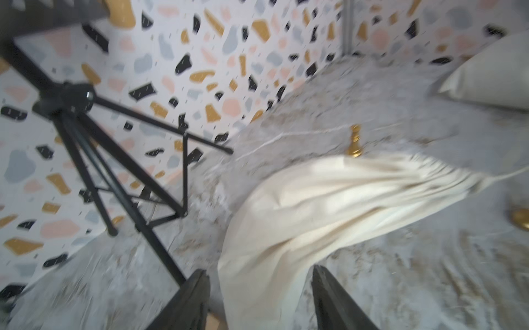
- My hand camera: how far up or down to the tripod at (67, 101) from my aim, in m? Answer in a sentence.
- In gripper coordinates, the vertical delta from the gripper's pointing axis to the tripod at (67, 101) is 0.061 metres up.
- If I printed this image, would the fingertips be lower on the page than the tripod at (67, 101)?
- Yes.
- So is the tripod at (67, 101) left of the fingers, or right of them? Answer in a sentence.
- With respect to the fingers, the tripod at (67, 101) is located on the left.
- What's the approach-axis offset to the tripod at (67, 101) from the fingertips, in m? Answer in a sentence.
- In the gripper's forward direction, the gap from the tips to the tripod at (67, 101) measures 0.153 metres.
